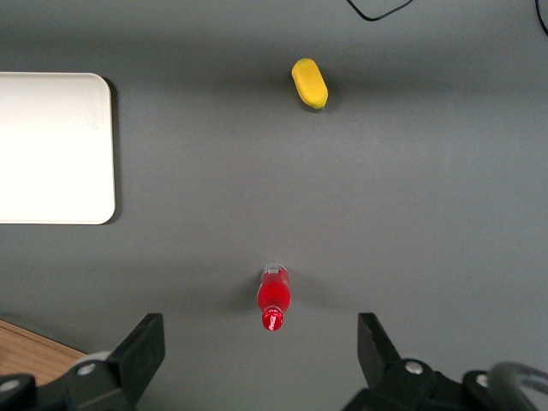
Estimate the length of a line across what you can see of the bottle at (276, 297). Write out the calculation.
Actual size: about 5.0 cm
Edges: (257, 297), (289, 297)
Size in pixels = 289 - 257 = 32 px
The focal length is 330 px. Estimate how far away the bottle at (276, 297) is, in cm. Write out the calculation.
Depth = focal length * actual size / size in pixels = 330 * 5.0 / 32 = 51.6 cm
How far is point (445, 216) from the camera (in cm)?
60.8
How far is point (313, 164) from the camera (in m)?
0.597
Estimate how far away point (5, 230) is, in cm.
60.6
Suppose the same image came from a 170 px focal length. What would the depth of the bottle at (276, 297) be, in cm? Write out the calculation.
Depth = focal length * actual size / size in pixels = 170 * 5.0 / 32 = 26.6 cm
